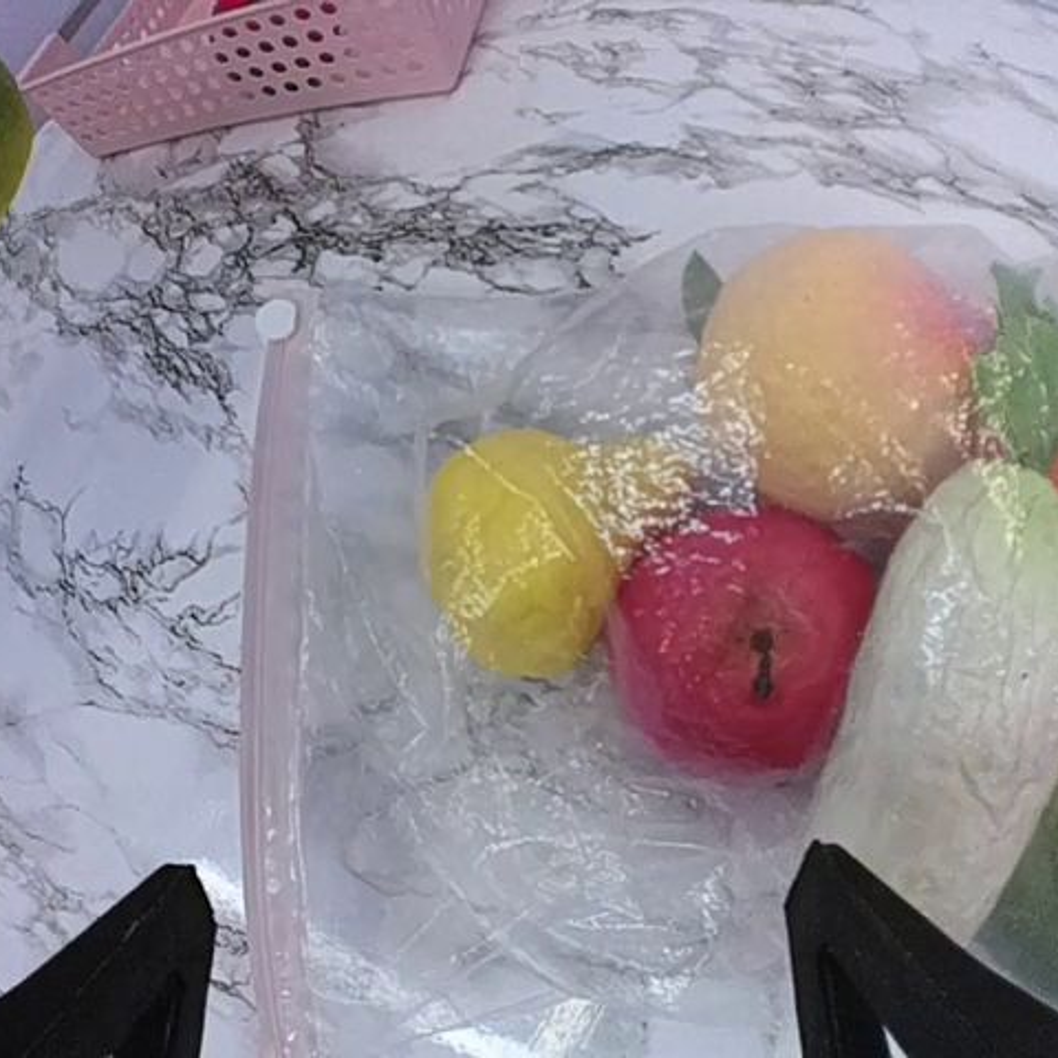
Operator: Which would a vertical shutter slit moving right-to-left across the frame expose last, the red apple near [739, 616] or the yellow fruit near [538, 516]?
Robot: the yellow fruit
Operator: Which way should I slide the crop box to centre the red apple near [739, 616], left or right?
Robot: right
